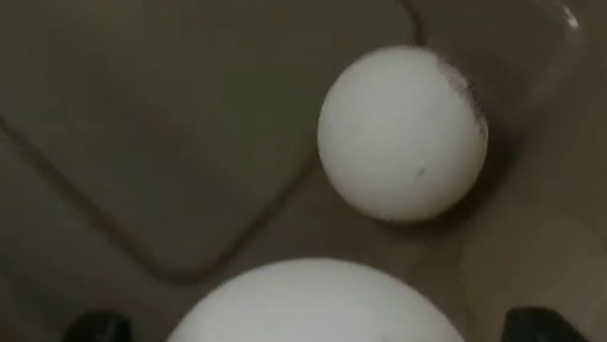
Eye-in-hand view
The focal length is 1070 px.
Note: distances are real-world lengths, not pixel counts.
Measure the point at (321,291) to the point at (278,284), straight line.
Just about 0.2 inches.
Measure the point at (458,251) to the point at (408,179), straight line.
Just about 0.9 inches.
Measure the point at (102,113) to the point at (362,10), straight line.
Just about 2.9 inches.
I'd like the distance from the camera to the point at (278,284).
That's 4.5 inches.
